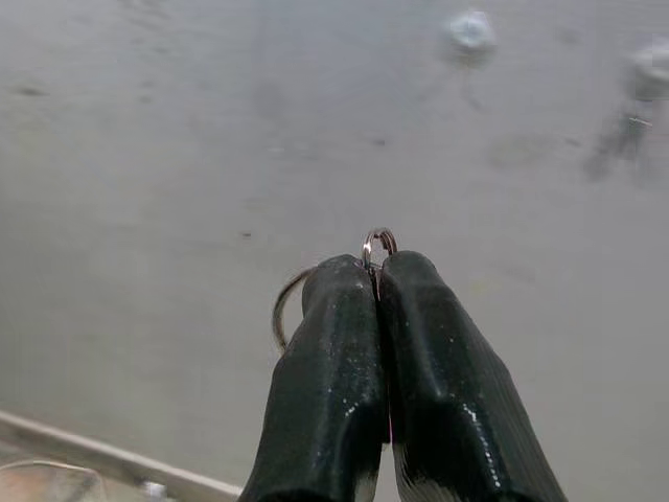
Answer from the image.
* **camera depth of the point at column 374, row 478:** 6.7 cm
* **camera depth of the point at column 636, row 175:** 49.1 cm
* **camera depth of the point at column 113, row 306:** 83.9 cm
* **camera depth of the point at column 25, row 429:** 98.4 cm
* **camera depth of the point at column 48, row 413:** 95.5 cm
* **camera depth of the point at column 349, row 278:** 8.0 cm
* **the point at column 24, row 194 depth estimate:** 86.1 cm
